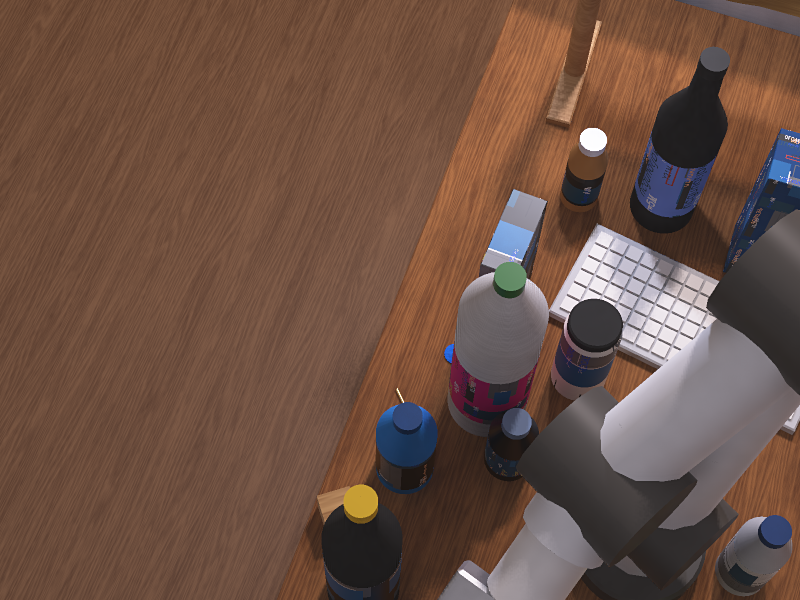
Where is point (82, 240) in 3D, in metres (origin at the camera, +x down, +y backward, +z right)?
(-0.105, -2.567, -0.561)

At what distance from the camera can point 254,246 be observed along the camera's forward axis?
8.421ft

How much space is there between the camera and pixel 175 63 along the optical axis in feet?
8.96

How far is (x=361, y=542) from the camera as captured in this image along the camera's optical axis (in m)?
1.31

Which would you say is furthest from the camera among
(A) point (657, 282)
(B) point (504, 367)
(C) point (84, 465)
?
(C) point (84, 465)

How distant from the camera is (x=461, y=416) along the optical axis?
1576mm

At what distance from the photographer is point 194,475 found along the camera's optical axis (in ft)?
7.82

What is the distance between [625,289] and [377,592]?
1.588ft

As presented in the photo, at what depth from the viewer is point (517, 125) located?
1.77 meters

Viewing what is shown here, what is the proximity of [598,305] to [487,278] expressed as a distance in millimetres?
172

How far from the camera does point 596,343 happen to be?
1.49 m

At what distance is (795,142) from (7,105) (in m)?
1.64

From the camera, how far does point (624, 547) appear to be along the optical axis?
3.961 feet

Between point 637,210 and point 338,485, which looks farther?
point 637,210

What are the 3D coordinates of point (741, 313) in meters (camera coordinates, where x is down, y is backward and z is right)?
(0.010, -1.108, 0.261)

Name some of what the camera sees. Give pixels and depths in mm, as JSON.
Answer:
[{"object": "bottle", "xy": [754, 555], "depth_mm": 1426}]

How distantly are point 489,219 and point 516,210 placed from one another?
0.20m
